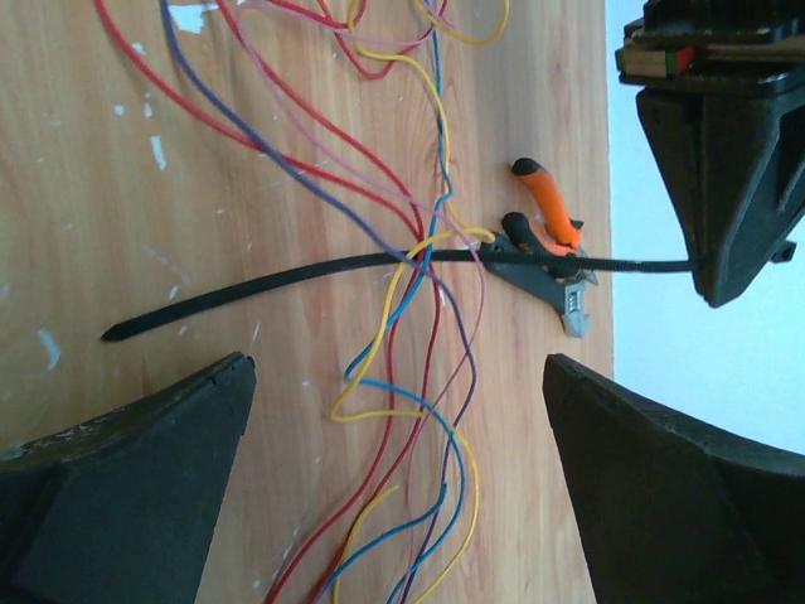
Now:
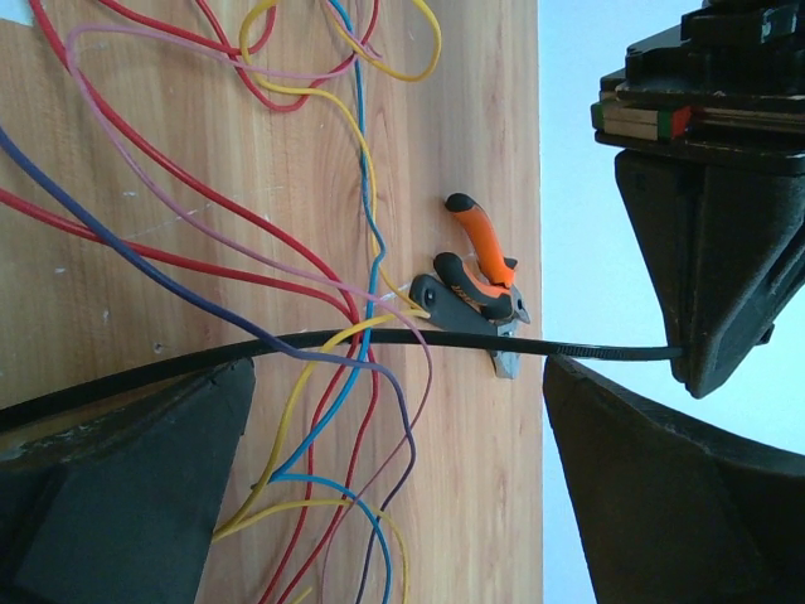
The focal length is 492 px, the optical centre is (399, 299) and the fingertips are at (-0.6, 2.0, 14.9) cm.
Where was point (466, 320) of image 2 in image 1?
[534, 277]
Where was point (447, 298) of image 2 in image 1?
[515, 255]
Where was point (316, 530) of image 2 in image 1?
[402, 434]
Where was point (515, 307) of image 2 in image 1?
[582, 267]
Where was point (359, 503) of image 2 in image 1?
[434, 414]
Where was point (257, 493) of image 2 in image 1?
[351, 389]
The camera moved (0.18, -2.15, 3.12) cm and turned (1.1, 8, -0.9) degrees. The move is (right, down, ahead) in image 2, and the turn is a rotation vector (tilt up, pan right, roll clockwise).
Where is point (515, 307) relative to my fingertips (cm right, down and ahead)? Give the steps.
Match in image 1: (582, 267)
Lens distortion: small
Corrected for the turn = (582, 267) rotated by (-1.1, -8, 0.9) degrees = (507, 280)
Shift in y = 280 - 307 = -27 px
Pixels from centre = 280 - 299 = -19 px
Depth = (focal length × move down - pixels from centre × move ahead) / shift = (492 × (-2.15) - (-19) × 3.12) / (-27) = (-1057.8 - (-59.28)) / (-27) = -998.52 / (-27) = 37.0 cm
Right of the camera = (x - centre x) × depth / focal length = (515 - 399) × 37.0 / 492 = 8.7 cm
Down from the camera = (y - centre y) × depth / focal length = (307 - 299) × 37.0 / 492 = 0.6 cm
Offset = (right, down, depth) - fingertips = (8.7, 0.6, 37.0) - (-0.6, 2.0, 14.9) = (9.3, -1.4, 22.1) cm
If I closed now, would that point be between the fingertips? no
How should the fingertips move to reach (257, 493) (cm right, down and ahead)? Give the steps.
Match in image 1: (351, 389)
Lens distortion: small
Corrected for the turn = (351, 389) rotated by (-1.1, -8, 0.9) degrees = (278, 400)
Shift in y = 400 - 493 = -93 px
Pixels from centre = 400 - 299 = 101 px
Depth = (focal length × move down - pixels from centre × move ahead) / shift = (492 × (-2.15) - 101 × 3.12) / (-93) = (-1057.8 - 315.12) / (-93) = -1372.92 / (-93) = 14.8 cm
Right of the camera = (x - centre x) × depth / focal length = (257 - 399) × 14.8 / 492 = -4.3 cm
Down from the camera = (y - centre y) × depth / focal length = (493 - 299) × 14.8 / 492 = 5.8 cm
Offset = (right, down, depth) - fingertips = (-4.3, 5.8, 14.8) - (-0.6, 2.0, 14.9) = (-3.7, 3.8, -0.1) cm
If I closed now, would that point be between the fingertips? no
